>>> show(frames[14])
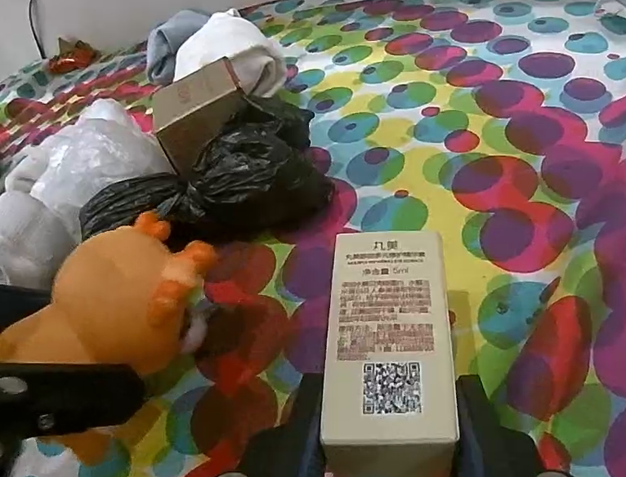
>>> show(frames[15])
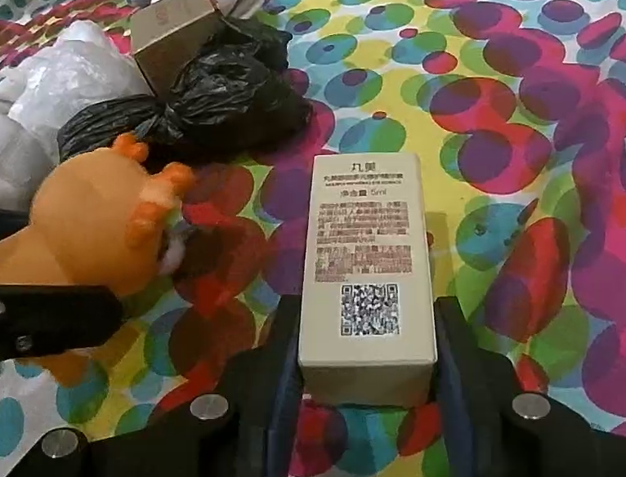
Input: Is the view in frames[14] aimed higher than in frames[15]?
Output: Yes.
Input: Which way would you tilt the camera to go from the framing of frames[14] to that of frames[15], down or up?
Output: Down.
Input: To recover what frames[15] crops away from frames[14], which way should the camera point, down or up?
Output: Up.
